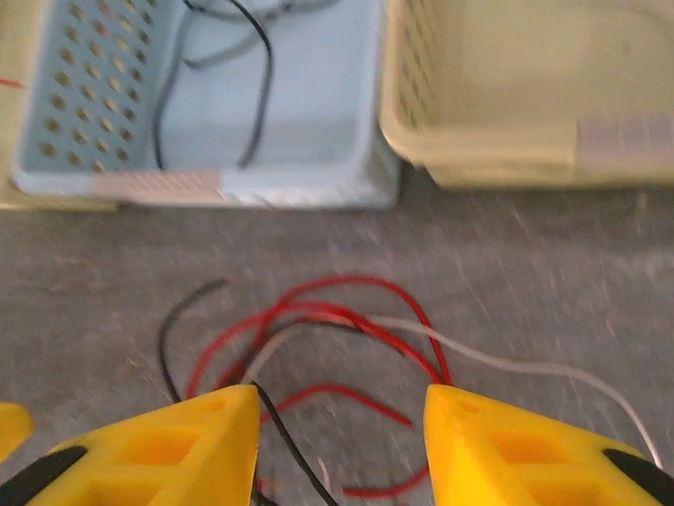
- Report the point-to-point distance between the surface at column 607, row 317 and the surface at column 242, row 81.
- Approx. 25.7 cm.
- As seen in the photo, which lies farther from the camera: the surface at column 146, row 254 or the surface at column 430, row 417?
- The surface at column 146, row 254.
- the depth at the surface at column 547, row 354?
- Approx. 19.4 cm.
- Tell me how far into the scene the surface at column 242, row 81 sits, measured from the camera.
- Approx. 28.1 cm.
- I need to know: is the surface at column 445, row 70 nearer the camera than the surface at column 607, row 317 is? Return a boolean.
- False
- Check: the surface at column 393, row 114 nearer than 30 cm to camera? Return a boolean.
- True
